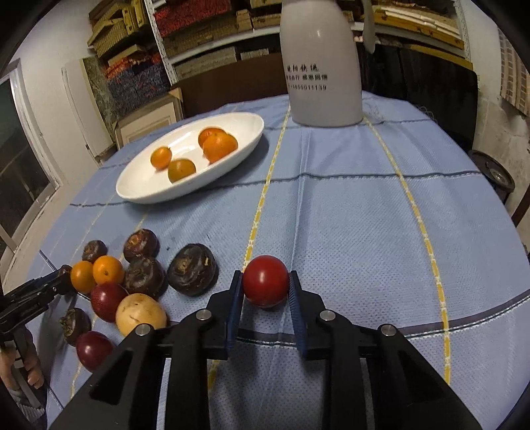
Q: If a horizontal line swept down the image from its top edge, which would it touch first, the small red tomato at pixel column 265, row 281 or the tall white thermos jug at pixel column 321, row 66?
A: The tall white thermos jug.
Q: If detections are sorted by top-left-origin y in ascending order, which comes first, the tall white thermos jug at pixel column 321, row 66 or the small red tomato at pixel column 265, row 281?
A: The tall white thermos jug.
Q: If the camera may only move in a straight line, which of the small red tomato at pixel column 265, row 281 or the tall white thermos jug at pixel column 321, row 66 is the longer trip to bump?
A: The tall white thermos jug.
